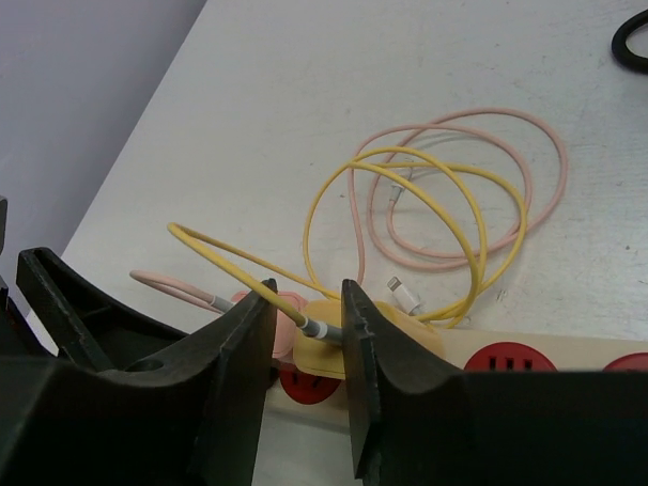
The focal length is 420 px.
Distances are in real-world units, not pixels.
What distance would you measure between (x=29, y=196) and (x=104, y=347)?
398 millimetres

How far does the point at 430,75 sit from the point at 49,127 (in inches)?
17.80

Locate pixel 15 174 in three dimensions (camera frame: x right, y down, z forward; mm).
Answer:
(-344, -76, 464)

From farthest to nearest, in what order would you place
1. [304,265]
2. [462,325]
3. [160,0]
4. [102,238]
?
[160,0]
[102,238]
[304,265]
[462,325]

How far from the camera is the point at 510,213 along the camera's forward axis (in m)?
0.21

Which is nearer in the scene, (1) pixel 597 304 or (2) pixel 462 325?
(1) pixel 597 304

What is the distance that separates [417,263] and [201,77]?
0.33 m

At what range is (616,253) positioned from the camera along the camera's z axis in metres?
0.18

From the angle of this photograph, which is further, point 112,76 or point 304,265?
point 112,76

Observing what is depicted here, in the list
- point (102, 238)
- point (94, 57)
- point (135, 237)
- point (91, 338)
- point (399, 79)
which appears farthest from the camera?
point (94, 57)

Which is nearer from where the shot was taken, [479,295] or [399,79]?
[479,295]

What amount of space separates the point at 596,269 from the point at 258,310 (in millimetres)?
152

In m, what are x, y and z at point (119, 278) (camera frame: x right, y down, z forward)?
(-0.168, 0.029, 0.343)

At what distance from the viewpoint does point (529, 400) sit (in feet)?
0.11

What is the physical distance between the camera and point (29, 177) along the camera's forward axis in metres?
0.47

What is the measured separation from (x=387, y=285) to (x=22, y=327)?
163mm

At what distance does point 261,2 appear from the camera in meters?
0.47

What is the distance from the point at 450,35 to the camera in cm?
28.4

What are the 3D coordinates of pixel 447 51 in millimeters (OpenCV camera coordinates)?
(83, -128, 278)

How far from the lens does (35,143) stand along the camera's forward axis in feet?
1.58

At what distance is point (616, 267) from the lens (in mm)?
178

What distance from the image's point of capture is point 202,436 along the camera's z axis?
2.65 inches

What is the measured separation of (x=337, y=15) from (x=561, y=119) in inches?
9.11
